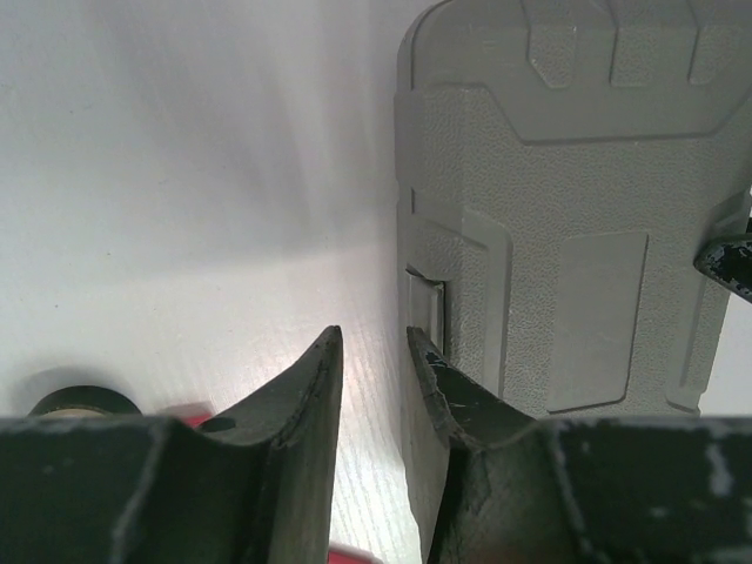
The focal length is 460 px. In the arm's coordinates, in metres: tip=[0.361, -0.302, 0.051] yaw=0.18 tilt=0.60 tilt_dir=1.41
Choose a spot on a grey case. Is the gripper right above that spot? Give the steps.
Grey case: pixel (576, 132)
Where the gripper would land: (353, 301)
Error right in the picture ~ 0.057 m
Error up in the picture ~ 0.064 m
Picture right, in the arm's axes = (cos(yaw), sin(yaw)) = (cos(0.18), sin(0.18)) = (0.984, 0.179)
Picture up, in the arm's axes = (-sin(yaw), cos(yaw)) = (-0.179, 0.984)
Move = error right * picture right + error up * picture up = 0.057 * (0.984, 0.179) + 0.064 * (-0.179, 0.984) = (0.045, 0.073) m
Target = tip + move = (0.361, -0.302) + (0.045, 0.073) = (0.406, -0.229) m
Distance to move = sqrt(0.045**2 + 0.073**2) = 0.086 m
Lined up (within 0.02 m)? 0.086 >= 0.02, so no
